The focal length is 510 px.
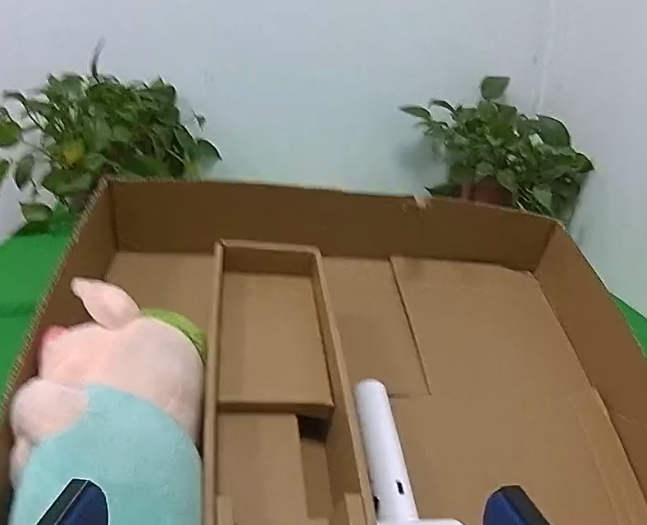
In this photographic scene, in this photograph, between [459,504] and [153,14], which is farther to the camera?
[153,14]

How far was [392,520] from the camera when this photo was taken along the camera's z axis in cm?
24.4

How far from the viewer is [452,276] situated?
498 millimetres

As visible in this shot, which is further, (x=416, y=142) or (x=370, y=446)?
(x=416, y=142)

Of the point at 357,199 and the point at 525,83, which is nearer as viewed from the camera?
the point at 357,199

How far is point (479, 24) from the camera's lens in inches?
46.86

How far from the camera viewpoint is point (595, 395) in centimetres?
39.9

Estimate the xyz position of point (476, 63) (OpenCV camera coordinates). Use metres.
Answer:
(0.406, -0.539, 1.228)

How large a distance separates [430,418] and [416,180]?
1.043 m

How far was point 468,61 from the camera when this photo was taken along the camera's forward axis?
1.224 meters

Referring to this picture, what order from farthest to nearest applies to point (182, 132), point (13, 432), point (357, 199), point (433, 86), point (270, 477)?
point (433, 86) → point (182, 132) → point (357, 199) → point (270, 477) → point (13, 432)

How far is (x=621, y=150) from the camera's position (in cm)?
92.8

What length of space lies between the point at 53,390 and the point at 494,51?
1332mm

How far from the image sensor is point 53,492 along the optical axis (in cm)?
16.4

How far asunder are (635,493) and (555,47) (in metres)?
1.186

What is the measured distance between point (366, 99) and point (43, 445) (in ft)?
3.897

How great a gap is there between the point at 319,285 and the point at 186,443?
0.170 m

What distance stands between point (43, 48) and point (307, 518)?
1.299m

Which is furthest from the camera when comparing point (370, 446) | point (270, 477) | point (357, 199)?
point (357, 199)

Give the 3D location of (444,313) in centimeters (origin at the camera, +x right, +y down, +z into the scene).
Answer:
(11.2, 4.5, 45.3)

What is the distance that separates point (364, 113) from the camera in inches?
49.21

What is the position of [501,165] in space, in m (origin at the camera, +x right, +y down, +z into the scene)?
(0.399, -0.227, 1.078)

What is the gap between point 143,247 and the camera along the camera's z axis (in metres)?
0.456
